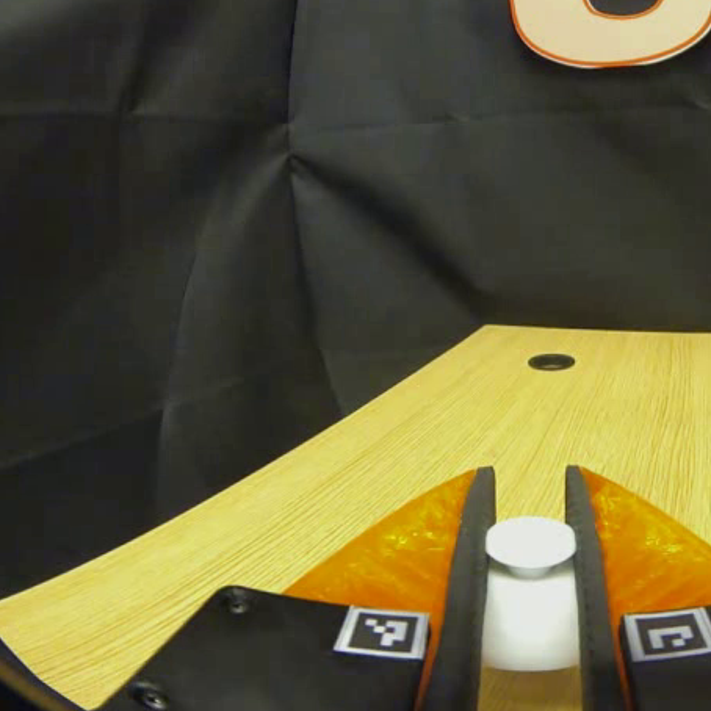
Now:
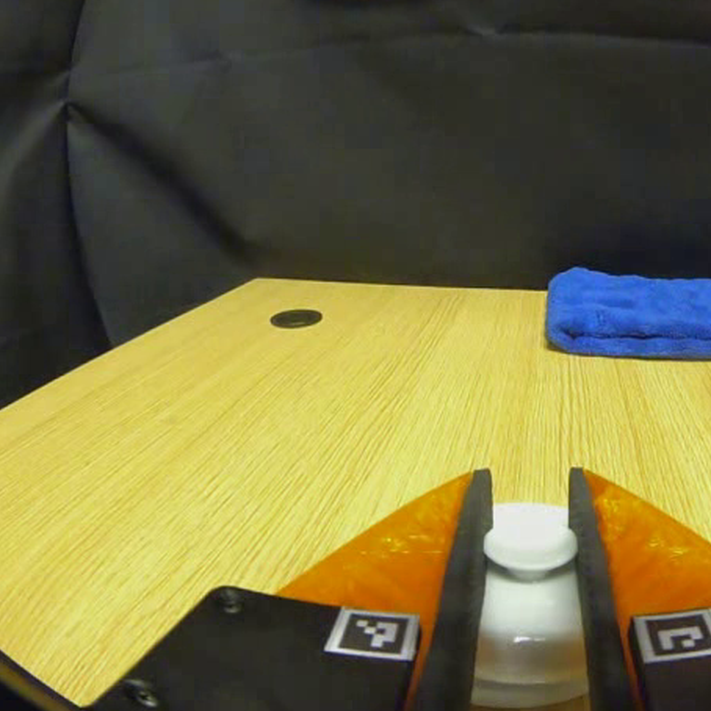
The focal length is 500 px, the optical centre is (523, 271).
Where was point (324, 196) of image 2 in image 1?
[565, 251]
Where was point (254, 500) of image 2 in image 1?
hidden
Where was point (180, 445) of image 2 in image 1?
[505, 477]
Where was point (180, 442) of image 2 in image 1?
[504, 475]
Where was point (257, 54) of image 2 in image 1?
[494, 118]
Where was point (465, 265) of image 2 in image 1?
[692, 312]
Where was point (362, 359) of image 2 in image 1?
[634, 395]
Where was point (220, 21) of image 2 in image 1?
[449, 84]
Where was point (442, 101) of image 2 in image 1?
[675, 166]
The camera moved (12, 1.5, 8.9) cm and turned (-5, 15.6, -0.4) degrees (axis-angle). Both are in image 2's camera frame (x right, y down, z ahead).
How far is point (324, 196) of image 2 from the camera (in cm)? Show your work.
Match in image 1: (565, 251)
Lens distortion: too large to triangulate
Depth by eye ≈ 58.2 cm
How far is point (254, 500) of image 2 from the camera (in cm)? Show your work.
Match in image 1: hidden, so can't triangulate
Depth by eye ≈ 22.2 cm
